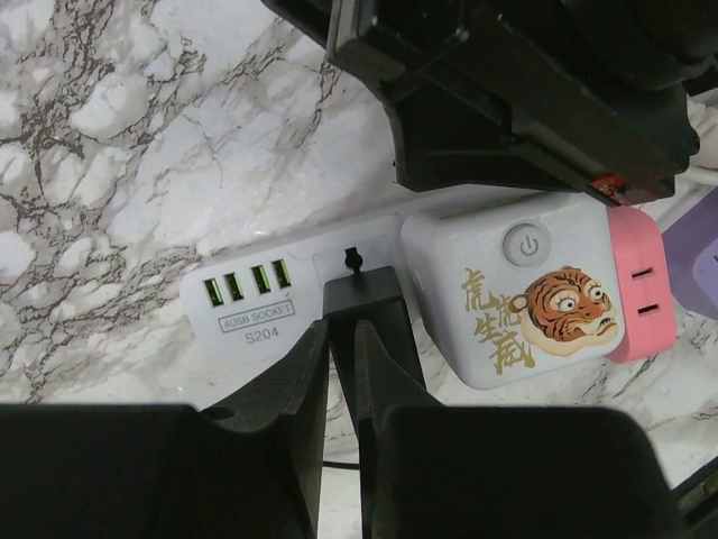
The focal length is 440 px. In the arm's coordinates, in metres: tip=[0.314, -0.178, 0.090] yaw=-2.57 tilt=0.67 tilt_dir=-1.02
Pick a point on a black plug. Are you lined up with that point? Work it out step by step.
Black plug: pixel (365, 294)
Going straight down, the gripper lands at: (343, 327)
Error right in the image ≈ 0.008 m
Error up in the image ≈ 0.009 m
Image right, in the arm's axes = (cos(yaw), sin(yaw)) = (cos(-2.57), sin(-2.57)) = (-0.841, -0.541)
Image up, in the arm's axes = (-sin(yaw), cos(yaw)) = (0.541, -0.841)
Move = error right × image right + error up × image up = 0.008 × (-0.841, -0.541) + 0.009 × (0.541, -0.841) = (-0.002, -0.012) m
Target = tip + move = (0.314, -0.178) + (-0.002, -0.012) = (0.312, -0.190) m
Length of the move = √((-0.002)² + (-0.012)²) = 0.012 m
Lined up (within 0.02 m)? 0.012 < 0.02, so yes
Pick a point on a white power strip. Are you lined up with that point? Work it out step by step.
White power strip: pixel (252, 298)
Going straight down, the gripper lands at: (343, 327)
Error right in the image ≈ -0.041 m
Error up in the image ≈ -0.001 m
Image right, in the arm's axes = (cos(yaw), sin(yaw)) = (cos(-2.57), sin(-2.57)) = (-0.841, -0.541)
Image up, in the arm's axes = (-sin(yaw), cos(yaw)) = (0.541, -0.841)
Move = error right × image right + error up × image up = -0.041 × (-0.841, -0.541) + (-0.001) × (0.541, -0.841) = (0.034, 0.023) m
Target = tip + move = (0.314, -0.178) + (0.034, 0.023) = (0.348, -0.155) m
Length of the move = √(0.034² + 0.023²) = 0.041 m
Lined up (within 0.02 m)? 0.041 ≥ 0.02, so no
